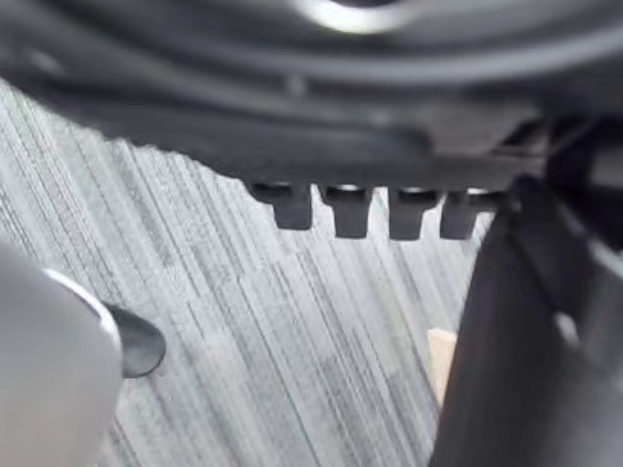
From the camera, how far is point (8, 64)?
0.198 ft

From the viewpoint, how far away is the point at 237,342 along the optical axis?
59.4 centimetres

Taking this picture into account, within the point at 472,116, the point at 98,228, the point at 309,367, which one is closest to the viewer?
the point at 472,116

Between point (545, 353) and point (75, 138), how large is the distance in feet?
1.892

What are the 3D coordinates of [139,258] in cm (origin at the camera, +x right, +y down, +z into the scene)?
(-19.4, 3.0, 56.2)

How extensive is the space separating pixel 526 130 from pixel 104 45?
0.051 m

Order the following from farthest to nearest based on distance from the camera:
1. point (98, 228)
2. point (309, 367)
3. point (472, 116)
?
point (309, 367) → point (98, 228) → point (472, 116)

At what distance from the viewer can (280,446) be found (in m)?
0.615

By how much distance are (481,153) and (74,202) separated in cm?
55.3

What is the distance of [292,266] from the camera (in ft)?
1.999

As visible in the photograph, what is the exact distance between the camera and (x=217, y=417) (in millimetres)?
593

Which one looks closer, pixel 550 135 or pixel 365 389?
pixel 550 135

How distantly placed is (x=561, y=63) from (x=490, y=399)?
0.142 ft

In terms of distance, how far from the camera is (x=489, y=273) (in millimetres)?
62

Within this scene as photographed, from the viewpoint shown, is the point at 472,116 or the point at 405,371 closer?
the point at 472,116

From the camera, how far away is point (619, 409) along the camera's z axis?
0.146ft

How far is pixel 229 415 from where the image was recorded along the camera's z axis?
59.6 cm

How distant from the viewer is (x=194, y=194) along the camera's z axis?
1.884ft

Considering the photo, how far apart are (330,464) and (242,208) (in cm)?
37.7

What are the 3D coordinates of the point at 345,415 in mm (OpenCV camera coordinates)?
(49, 260, 640)

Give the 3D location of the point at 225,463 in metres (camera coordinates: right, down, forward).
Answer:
(-0.107, 0.293, 0.597)

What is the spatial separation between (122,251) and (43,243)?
0.075 metres

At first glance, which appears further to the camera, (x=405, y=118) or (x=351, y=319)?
(x=351, y=319)
